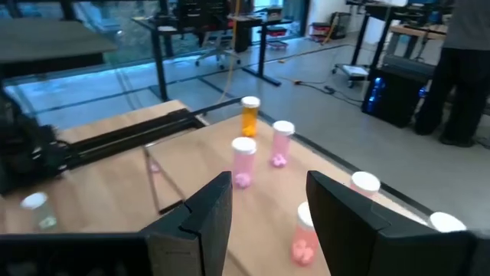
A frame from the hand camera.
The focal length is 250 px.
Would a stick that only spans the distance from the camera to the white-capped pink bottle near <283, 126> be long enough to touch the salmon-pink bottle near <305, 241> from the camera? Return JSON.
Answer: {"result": "yes"}
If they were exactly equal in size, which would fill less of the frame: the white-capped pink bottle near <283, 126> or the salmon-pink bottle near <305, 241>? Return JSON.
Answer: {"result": "the white-capped pink bottle"}
